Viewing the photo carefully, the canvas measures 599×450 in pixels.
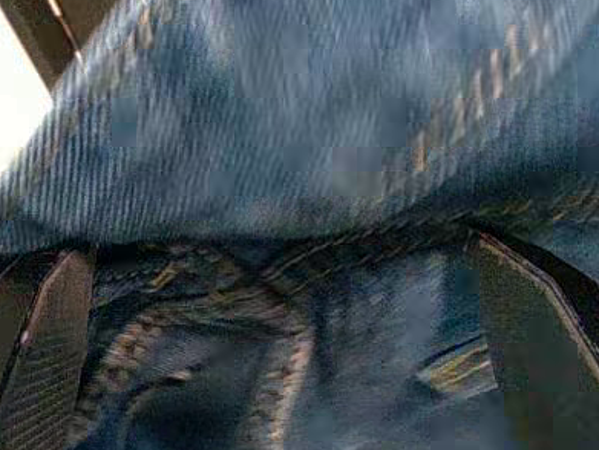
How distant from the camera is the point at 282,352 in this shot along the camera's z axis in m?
0.126

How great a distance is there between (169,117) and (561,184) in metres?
0.070

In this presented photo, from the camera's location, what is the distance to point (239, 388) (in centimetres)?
13.2

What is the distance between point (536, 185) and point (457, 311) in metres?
0.028

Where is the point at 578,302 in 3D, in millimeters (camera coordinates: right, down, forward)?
(36, 10, 87)

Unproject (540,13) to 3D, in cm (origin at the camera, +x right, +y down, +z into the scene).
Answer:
(3.3, -2.9, 8.7)

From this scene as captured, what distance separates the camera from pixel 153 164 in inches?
4.33

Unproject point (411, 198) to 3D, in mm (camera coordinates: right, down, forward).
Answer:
(17, -4, 99)

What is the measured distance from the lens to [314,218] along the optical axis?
10.0 cm

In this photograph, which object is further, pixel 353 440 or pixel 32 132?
pixel 353 440

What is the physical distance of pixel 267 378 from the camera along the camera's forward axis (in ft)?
0.426

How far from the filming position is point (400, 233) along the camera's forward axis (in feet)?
0.382

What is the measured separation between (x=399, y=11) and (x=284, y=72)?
0.017 meters

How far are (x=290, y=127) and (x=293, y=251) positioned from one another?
0.128ft

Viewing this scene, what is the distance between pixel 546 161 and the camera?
10.6 centimetres

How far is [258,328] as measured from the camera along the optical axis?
0.122m

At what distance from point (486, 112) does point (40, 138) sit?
0.063 metres

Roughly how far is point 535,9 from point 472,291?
0.049 meters

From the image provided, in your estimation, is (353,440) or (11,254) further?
(353,440)

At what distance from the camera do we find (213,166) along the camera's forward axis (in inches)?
4.58

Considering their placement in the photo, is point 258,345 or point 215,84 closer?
point 215,84
